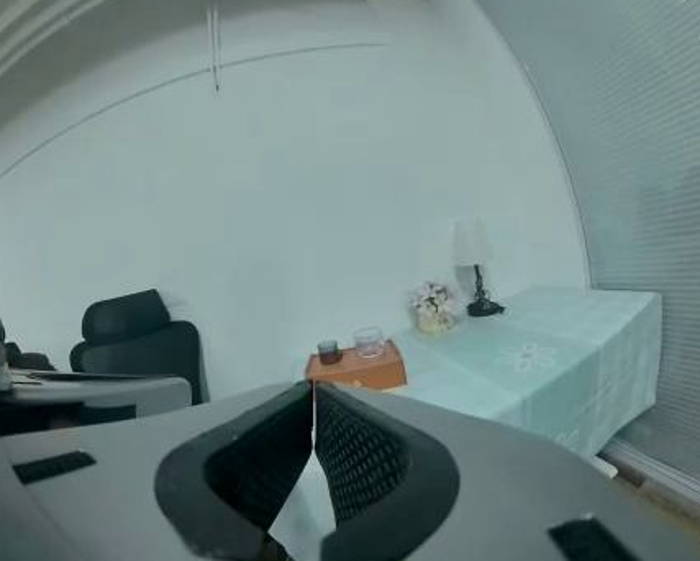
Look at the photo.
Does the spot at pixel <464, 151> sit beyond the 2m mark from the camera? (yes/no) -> No.
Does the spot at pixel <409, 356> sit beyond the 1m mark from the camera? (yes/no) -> No.
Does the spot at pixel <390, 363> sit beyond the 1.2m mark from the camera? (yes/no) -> No.
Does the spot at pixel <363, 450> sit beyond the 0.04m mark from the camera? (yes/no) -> Yes.
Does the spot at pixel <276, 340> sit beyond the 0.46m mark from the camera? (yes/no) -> Yes.
